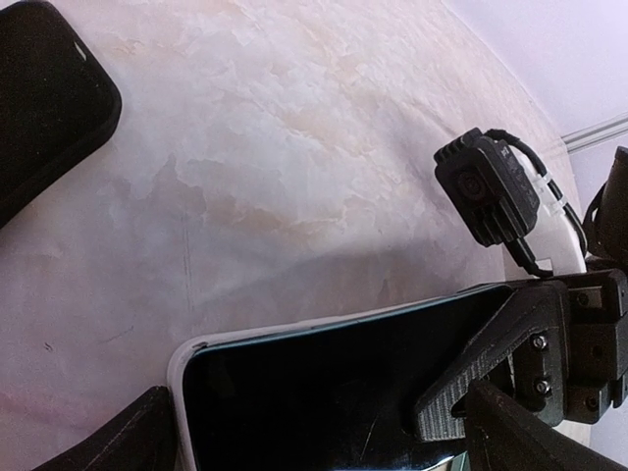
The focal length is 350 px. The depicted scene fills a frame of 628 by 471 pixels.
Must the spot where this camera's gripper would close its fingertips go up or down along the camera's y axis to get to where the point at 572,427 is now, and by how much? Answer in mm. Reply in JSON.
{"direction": "down", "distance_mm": 207}

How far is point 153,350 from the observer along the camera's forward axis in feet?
0.33

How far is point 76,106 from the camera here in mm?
92

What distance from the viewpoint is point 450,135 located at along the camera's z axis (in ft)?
0.79

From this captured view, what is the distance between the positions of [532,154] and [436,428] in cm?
13.2

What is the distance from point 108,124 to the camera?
0.10 meters

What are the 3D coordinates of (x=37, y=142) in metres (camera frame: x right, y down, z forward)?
(-0.090, -0.030, 0.084)

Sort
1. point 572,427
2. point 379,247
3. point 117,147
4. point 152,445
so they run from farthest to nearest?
1. point 572,427
2. point 379,247
3. point 117,147
4. point 152,445

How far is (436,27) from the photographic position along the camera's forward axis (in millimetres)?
289

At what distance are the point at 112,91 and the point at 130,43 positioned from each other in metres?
0.04

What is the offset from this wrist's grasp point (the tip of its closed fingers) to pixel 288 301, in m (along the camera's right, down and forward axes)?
(-0.011, -0.025, 0.039)

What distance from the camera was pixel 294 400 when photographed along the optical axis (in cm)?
10.0

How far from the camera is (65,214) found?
9.2 cm

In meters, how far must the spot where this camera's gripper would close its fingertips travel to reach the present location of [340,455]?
0.03

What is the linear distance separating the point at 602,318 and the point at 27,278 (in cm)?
22.2

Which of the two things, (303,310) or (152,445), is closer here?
(152,445)

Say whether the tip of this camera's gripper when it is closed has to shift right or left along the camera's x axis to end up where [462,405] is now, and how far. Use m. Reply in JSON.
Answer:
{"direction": "right", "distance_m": 0.055}

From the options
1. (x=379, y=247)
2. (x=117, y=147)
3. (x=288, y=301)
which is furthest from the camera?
(x=379, y=247)

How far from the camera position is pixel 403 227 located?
0.597 ft

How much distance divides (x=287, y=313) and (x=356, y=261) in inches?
1.70

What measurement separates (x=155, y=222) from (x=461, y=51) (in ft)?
1.15

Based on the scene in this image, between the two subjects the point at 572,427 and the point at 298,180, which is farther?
the point at 572,427

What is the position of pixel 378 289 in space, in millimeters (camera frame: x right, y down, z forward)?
(30, 25, 161)

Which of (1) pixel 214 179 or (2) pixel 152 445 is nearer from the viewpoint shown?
(2) pixel 152 445

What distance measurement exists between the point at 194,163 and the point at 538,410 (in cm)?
17.8

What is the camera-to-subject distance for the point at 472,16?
370mm

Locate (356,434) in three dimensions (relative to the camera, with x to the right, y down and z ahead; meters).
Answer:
(0.014, 0.067, 0.104)
